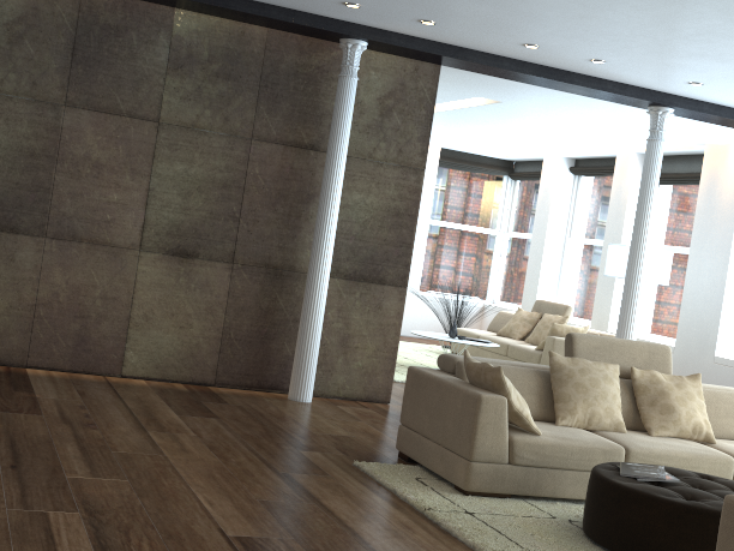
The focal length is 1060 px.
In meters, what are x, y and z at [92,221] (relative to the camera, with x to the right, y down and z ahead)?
(-2.09, -0.41, 8.03)

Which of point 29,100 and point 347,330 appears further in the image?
point 347,330

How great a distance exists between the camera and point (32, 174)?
7849 millimetres

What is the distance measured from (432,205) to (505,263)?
1519mm

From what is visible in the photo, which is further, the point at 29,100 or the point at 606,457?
the point at 29,100

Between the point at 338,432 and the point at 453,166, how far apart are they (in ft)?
32.8

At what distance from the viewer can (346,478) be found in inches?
235

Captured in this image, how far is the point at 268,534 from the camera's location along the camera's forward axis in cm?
462

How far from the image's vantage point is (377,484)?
595 centimetres

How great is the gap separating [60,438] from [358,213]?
3.70 metres

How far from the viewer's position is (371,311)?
8.93m

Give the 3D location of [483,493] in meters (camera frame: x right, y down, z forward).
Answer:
(0.65, 1.21, 5.98)

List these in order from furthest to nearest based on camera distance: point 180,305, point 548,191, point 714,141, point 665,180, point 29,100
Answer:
point 548,191 → point 665,180 → point 714,141 → point 180,305 → point 29,100

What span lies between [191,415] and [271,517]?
232cm

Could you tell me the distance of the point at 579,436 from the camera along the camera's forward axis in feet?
20.7

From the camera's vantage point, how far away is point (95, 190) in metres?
8.02

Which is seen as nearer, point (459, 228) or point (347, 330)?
point (347, 330)

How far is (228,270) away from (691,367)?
20.4 feet

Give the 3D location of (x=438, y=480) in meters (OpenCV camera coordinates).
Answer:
(0.41, 1.19, 6.22)

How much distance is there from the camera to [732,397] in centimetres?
731

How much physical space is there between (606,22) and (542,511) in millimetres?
3260

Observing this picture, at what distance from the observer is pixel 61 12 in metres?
7.83

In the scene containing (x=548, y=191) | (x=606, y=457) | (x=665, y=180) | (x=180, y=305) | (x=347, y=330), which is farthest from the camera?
(x=548, y=191)
